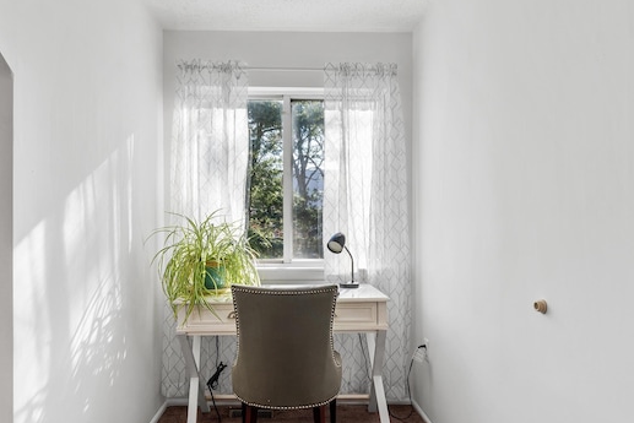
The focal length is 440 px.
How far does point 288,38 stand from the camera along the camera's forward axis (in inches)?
116

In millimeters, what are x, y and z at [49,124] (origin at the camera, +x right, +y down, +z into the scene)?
(-908, -295, 1431)

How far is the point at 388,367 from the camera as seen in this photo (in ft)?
9.73

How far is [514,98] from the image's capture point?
5.58ft

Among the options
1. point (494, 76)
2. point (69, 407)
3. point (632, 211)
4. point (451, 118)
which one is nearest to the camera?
point (632, 211)

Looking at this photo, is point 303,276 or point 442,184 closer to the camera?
point 442,184

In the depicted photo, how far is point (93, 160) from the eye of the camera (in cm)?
178

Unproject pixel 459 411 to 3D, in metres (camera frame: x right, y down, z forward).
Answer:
(0.70, 0.98, 2.21)

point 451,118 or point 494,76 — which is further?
point 451,118

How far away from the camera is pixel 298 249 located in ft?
10.1

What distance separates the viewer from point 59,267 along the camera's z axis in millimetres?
1494

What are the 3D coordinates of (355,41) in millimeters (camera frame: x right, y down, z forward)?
(255, -1159, 2982)

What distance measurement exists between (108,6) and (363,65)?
1609 mm

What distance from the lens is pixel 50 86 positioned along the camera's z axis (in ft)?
4.72

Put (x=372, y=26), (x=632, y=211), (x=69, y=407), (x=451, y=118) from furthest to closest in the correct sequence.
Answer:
(x=372, y=26), (x=451, y=118), (x=69, y=407), (x=632, y=211)

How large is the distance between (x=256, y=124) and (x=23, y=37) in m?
1.82

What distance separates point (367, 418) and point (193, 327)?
1.23m

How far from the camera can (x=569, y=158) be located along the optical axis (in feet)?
4.52

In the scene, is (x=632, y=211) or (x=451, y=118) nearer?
(x=632, y=211)

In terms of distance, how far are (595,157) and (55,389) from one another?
6.07 ft

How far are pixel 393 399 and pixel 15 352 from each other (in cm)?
238

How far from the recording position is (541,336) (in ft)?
5.02

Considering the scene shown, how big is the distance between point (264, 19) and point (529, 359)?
7.81ft
